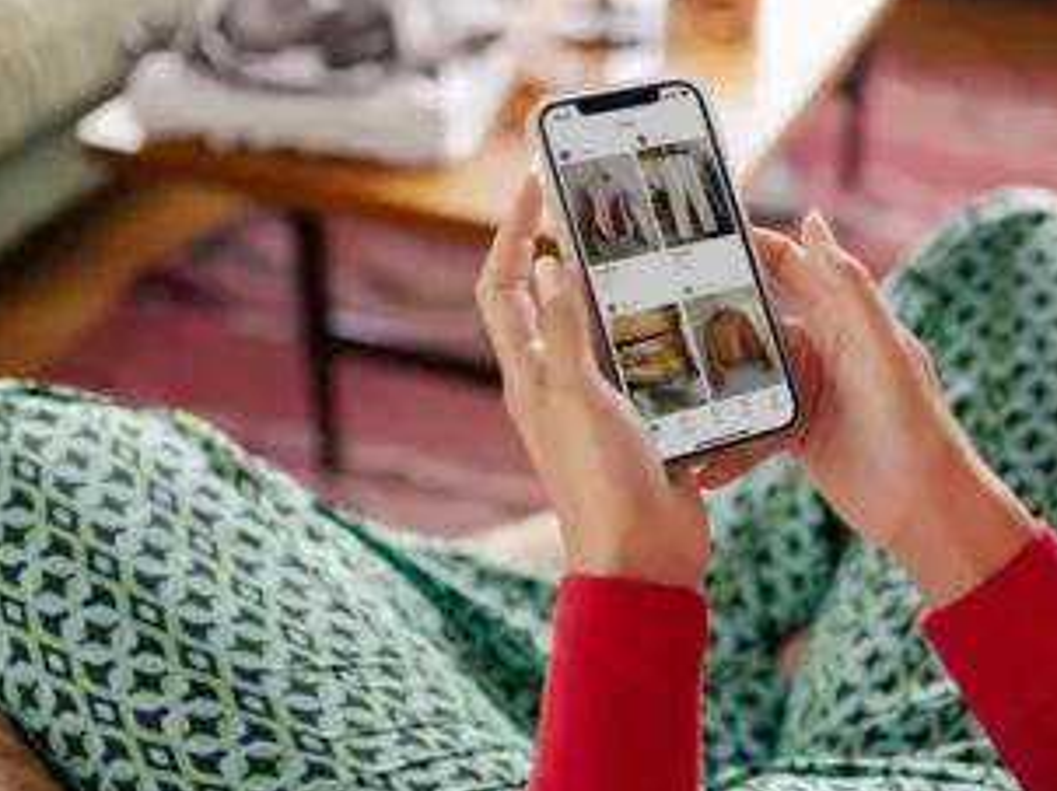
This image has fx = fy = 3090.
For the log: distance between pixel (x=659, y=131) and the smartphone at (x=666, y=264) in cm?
6.1
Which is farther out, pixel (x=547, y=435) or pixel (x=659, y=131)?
pixel (x=659, y=131)
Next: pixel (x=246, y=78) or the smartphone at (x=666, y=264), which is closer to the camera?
smartphone at (x=666, y=264)
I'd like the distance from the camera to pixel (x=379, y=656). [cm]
114.8
